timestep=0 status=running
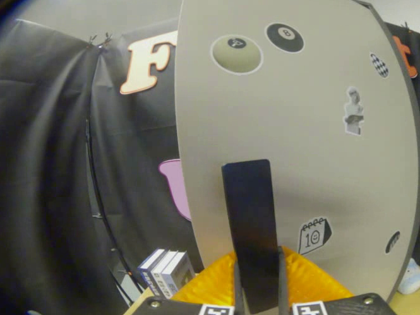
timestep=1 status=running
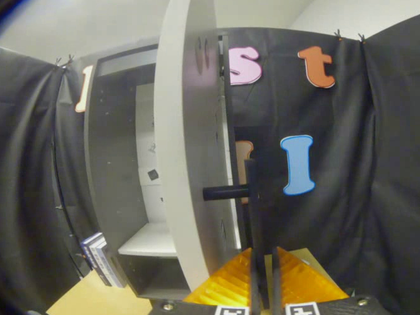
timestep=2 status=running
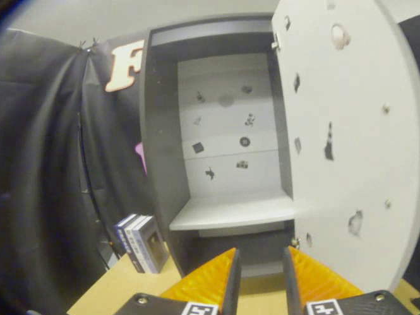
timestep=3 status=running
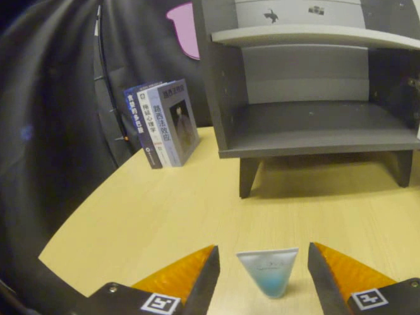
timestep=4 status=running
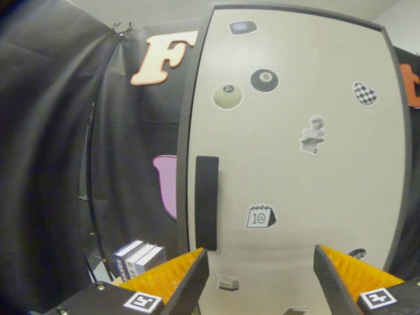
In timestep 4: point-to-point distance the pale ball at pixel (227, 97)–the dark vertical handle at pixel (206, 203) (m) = 0.170
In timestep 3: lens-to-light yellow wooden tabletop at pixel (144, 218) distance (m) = 0.391
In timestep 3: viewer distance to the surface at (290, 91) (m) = 0.475
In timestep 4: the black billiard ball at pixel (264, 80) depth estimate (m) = 0.272
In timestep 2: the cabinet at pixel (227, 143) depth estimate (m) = 0.741
